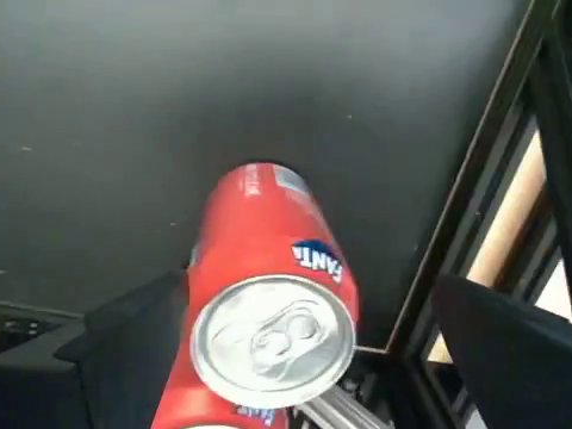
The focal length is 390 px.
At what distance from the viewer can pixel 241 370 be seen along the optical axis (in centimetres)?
13.6

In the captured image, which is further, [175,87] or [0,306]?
[0,306]

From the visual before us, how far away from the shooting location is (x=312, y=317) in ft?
0.44

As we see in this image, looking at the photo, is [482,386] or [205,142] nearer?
[482,386]

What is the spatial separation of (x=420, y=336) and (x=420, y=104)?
0.17 metres

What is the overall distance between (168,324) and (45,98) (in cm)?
18.4

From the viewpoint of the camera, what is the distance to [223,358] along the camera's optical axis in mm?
135

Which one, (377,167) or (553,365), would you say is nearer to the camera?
(553,365)

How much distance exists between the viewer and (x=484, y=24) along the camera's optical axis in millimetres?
214

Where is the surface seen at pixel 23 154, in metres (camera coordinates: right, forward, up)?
(-0.154, 0.221, 0.035)

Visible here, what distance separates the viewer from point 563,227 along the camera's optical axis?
175mm

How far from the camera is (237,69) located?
0.21 metres

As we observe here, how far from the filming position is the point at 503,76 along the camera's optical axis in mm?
222

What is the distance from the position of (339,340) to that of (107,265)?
0.19 metres

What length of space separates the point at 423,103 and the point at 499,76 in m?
0.04

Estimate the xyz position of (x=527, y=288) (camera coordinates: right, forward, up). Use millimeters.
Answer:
(161, 260, -50)

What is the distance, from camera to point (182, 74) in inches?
8.36
